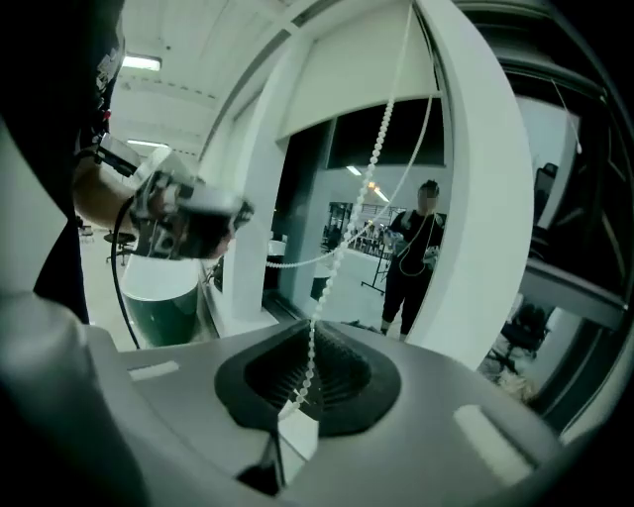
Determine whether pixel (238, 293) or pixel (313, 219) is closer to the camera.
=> Pixel (238, 293)
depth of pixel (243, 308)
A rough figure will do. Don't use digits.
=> Seven hundred forty-one millimetres
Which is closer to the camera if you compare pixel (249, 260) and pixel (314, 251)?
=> Pixel (249, 260)
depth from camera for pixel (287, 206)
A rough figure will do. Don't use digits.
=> Nine hundred ninety-seven millimetres
